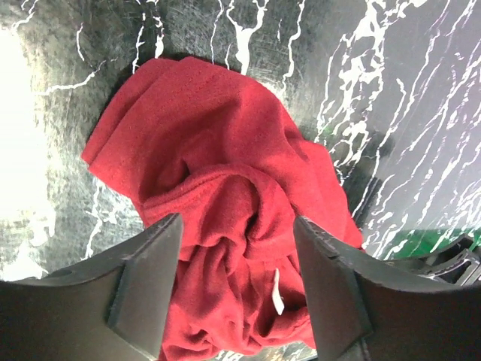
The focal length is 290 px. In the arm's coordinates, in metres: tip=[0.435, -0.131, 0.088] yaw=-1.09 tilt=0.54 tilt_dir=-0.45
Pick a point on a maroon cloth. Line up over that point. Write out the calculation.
Maroon cloth: pixel (194, 141)
Going straight down, the gripper lands at: (215, 191)
Error right in the picture ≈ -0.002 m
Error up in the picture ≈ 0.022 m
Picture right, in the arm's axes = (cos(yaw), sin(yaw)) = (cos(-1.09), sin(-1.09)) = (0.462, -0.887)
Picture up, in the arm's axes = (-sin(yaw), cos(yaw)) = (0.887, 0.462)
Move = error right * picture right + error up * picture up = -0.002 * (0.462, -0.887) + 0.022 * (0.887, 0.462) = (0.019, 0.012) m
Goal = tip + move = (0.435, -0.131) + (0.019, 0.012) = (0.454, -0.119) m
Distance to move = sqrt(0.019^2 + 0.012^2) = 0.022 m
Already lined up (within 0.02 m)? 0.022 >= 0.02, so no
